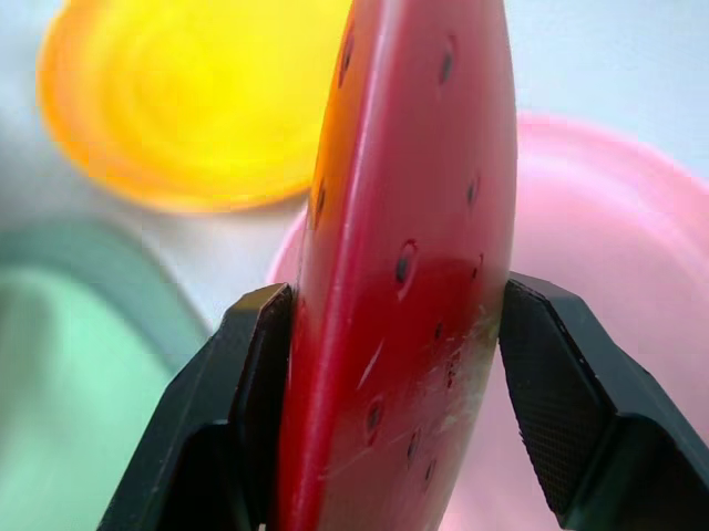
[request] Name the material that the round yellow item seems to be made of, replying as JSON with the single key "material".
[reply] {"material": "plastic"}
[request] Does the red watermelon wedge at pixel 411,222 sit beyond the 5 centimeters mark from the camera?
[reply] Yes
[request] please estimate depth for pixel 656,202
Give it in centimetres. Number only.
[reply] 17.7
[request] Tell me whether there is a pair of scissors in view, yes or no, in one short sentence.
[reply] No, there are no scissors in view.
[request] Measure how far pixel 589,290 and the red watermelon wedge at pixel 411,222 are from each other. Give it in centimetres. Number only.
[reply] 13.4
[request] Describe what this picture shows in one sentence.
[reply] Two black gripper fingers hold a shiny red toy watermelon slice with dark seed marks above yellow, green and pink round dishes on a pale surface.
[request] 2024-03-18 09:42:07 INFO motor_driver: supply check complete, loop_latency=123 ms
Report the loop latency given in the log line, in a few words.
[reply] 123 ms
